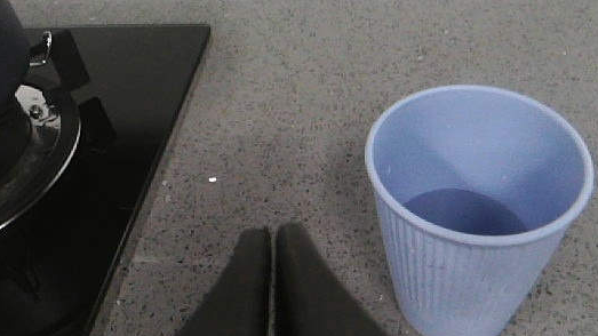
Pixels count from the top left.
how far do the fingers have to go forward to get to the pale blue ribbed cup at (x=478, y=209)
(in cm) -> 13.5 cm.
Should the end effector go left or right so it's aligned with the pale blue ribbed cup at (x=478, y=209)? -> Right.
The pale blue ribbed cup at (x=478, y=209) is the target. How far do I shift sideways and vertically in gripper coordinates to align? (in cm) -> Right by 9.8 cm, down by 6.5 cm.
